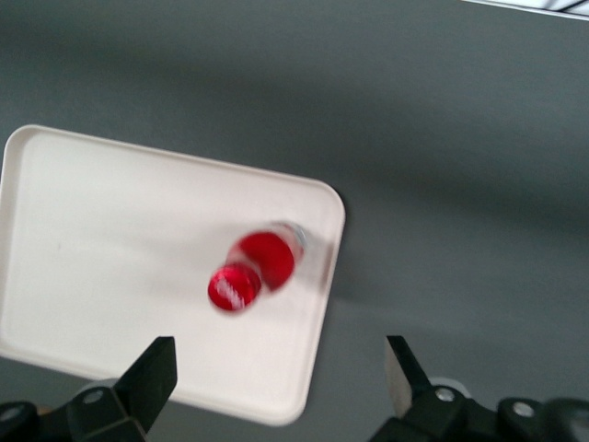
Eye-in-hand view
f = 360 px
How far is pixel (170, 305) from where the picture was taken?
39.7 centimeters
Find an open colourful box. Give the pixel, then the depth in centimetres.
not in the image
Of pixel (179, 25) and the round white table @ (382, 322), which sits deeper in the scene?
not found
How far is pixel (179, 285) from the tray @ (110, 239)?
9.3 centimeters
